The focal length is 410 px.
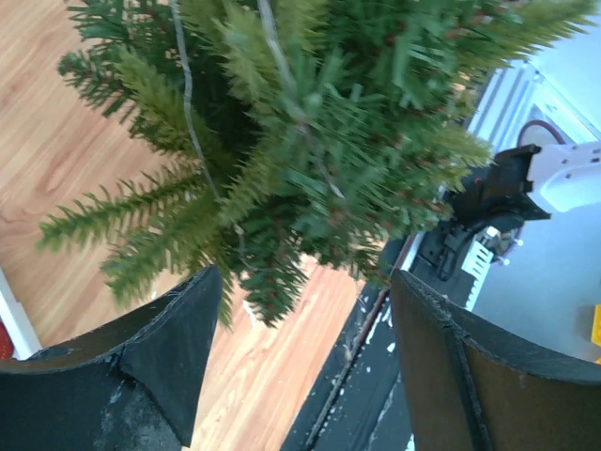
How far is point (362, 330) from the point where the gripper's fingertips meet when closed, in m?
0.40

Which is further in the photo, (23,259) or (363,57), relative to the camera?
(23,259)

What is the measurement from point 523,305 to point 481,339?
61.3 centimetres

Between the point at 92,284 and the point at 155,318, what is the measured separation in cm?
36.8

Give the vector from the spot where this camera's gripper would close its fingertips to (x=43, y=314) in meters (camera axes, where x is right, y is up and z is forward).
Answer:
(-0.252, -0.068, 0.247)

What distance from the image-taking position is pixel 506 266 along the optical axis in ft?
1.99

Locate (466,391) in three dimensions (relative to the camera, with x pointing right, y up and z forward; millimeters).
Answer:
(32, -32, 77)

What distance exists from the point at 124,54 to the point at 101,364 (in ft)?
0.41

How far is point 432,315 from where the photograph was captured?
3.92 inches

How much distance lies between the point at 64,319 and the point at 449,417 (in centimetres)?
41.6

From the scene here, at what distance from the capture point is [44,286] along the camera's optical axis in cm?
39.9

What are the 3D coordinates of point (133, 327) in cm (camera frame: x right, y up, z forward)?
(-3.7, -2.2, 9.0)

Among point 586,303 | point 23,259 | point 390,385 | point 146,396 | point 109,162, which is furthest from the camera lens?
point 586,303

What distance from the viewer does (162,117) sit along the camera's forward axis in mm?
165

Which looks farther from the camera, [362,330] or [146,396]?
[362,330]

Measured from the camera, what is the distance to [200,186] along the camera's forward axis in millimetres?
174

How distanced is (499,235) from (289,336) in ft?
1.17

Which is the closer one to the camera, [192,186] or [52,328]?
[192,186]

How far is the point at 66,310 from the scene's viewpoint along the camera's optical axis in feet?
1.32

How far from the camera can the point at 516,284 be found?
61.0 centimetres

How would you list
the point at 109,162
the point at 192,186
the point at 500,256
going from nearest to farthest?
the point at 192,186
the point at 109,162
the point at 500,256

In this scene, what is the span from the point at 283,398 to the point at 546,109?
2.092 feet

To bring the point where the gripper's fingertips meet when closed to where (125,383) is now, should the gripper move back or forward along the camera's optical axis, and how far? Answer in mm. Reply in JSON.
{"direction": "back", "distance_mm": 80}

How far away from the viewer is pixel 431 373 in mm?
97

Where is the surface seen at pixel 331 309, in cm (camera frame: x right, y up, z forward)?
(3.8, -10.4, 50.1)

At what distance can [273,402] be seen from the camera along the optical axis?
0.46 meters

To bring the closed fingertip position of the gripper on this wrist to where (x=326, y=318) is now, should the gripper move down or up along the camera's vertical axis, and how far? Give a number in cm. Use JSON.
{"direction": "down", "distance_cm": 9.6}
